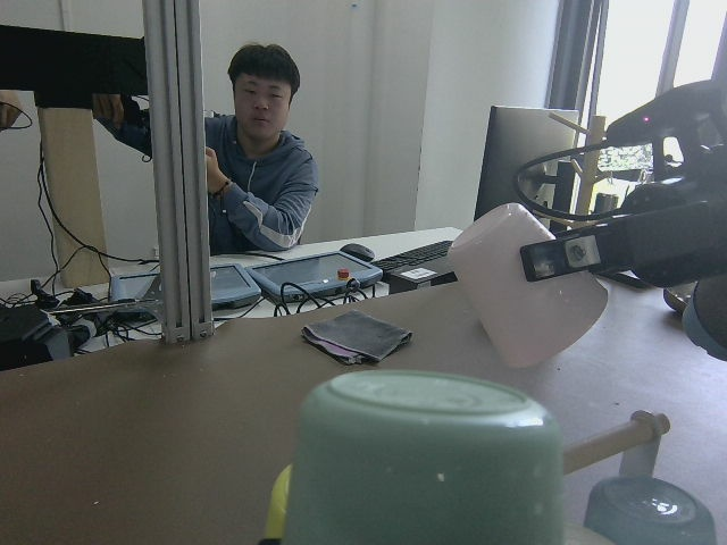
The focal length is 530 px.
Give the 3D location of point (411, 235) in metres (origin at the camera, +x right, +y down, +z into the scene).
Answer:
(0.163, -0.137, 1.806)

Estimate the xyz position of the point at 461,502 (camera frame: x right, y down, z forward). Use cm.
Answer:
(1.4, 3.2, 7.4)

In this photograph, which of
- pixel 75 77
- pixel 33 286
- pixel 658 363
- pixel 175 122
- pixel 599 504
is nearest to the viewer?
pixel 599 504

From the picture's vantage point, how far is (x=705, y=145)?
13.24 inches

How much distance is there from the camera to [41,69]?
41.52 inches

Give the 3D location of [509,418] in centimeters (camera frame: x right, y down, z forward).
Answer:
(2.3, 2.2, 8.3)

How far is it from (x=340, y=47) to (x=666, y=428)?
260.1 centimetres

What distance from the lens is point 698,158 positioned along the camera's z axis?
334 millimetres

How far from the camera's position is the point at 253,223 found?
1493 mm

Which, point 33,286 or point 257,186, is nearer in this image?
point 33,286

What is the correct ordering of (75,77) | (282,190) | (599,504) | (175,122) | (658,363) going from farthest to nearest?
(282,190), (75,77), (658,363), (175,122), (599,504)

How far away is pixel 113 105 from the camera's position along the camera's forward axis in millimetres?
1184

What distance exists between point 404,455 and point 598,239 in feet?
0.87

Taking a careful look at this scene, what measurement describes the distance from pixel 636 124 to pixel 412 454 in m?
0.39

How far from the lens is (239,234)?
1554 mm

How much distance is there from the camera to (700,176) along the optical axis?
326mm

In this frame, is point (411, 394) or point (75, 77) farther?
point (75, 77)

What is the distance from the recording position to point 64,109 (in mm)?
1107

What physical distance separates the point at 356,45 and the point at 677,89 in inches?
94.75

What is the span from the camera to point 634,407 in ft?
2.16

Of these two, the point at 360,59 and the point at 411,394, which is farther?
the point at 360,59

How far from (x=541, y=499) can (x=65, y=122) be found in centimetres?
127.8

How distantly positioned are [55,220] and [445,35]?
184.7cm
